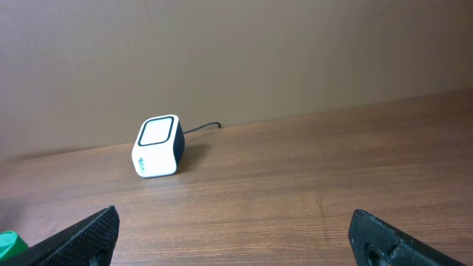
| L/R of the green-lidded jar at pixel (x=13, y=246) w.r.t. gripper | left |
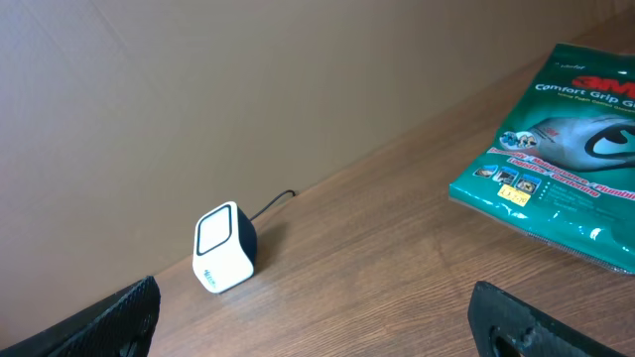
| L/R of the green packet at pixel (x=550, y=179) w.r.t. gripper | right |
